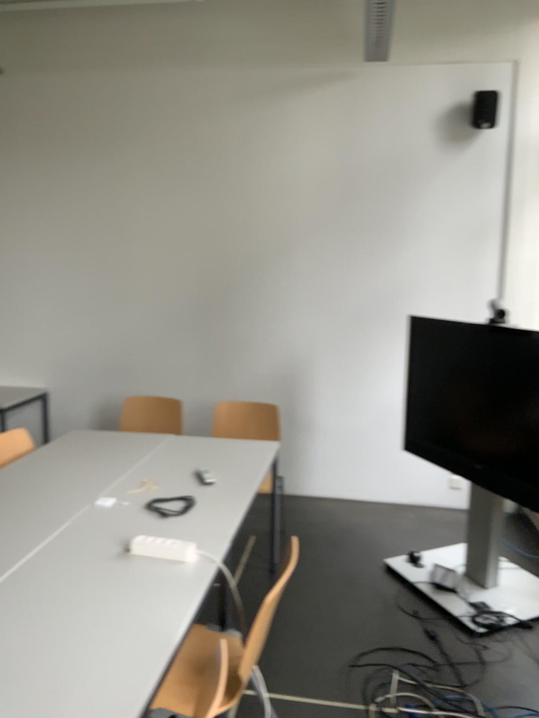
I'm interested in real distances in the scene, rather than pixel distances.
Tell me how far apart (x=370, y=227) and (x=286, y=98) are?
3.47 ft

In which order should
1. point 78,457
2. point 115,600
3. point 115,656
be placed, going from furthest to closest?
point 78,457 → point 115,600 → point 115,656

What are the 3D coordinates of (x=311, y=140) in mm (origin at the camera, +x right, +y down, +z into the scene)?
(297, -1452, 4160)

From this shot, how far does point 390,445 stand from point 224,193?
2161 millimetres

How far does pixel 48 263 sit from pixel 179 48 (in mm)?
1832

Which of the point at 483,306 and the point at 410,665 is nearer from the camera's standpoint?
the point at 410,665

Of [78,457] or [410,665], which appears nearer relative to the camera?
[410,665]

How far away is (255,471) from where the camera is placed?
2799 mm

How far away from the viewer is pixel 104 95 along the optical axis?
435cm

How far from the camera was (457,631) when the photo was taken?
2793mm

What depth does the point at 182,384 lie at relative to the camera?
452 cm

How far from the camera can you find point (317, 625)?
9.22 feet

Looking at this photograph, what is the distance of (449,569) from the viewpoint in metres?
3.34

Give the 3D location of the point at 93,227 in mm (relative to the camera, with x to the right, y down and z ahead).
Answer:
(-1306, -921, 4492)

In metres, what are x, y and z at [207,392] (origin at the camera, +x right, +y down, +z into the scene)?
(-0.45, 0.31, 4.49)

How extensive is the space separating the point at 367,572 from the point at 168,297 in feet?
7.74

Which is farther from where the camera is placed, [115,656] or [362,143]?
[362,143]

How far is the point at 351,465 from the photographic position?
14.4 feet

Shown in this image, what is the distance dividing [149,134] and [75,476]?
106 inches

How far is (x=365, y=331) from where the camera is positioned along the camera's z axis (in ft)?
14.0

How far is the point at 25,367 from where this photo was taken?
471cm

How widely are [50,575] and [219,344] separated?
275 cm

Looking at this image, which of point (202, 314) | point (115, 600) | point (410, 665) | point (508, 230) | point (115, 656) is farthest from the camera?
point (202, 314)
